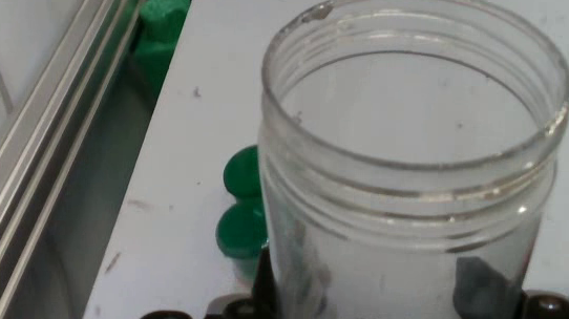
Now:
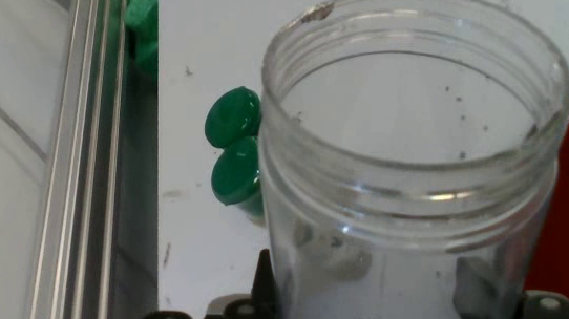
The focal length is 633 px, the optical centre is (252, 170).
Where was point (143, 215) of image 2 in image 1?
[79, 202]
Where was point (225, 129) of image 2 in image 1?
[245, 181]
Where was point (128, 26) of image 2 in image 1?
[141, 17]
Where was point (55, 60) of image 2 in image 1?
[57, 18]
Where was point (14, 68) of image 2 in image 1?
[16, 9]
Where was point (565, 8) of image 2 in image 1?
out of view
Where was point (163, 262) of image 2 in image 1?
[105, 269]
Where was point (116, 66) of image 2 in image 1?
[115, 50]
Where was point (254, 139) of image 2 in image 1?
hidden
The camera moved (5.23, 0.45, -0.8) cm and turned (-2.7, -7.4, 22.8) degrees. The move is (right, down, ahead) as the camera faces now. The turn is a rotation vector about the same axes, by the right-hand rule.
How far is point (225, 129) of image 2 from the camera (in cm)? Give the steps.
Match in image 1: (245, 181)
Lens distortion: small
Corrected for the turn = (245, 181) rotated by (2.7, 7.4, -22.8) degrees = (324, 138)
Disparity in x = 324 − 225 = 99 px
Pixels from centre = 324 − 252 = 72 px
Depth = (focal length × move right − pixels from centre × move ahead) / disparity = (633 × 5.23 − 72 × (-0.8)) / 99 = (3310.59 − (-57.6)) / 99 = 3368.19 / 99 = 34.0 cm
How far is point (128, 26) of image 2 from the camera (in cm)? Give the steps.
Match in image 1: (141, 17)
Lens distortion: small
Corrected for the turn = (141, 17) rotated by (2.7, 7.4, -22.8) degrees = (165, 28)
Disparity in x = 165 − 128 = 37 px
Pixels from centre = 165 − 252 = -87 px
Depth = (focal length × move right − pixels from centre × move ahead) / disparity = (633 × 5.23 − (-87) × (-0.8)) / 37 = (3310.59 − 69.6) / 37 = 3240.99 / 37 = 87.6 cm
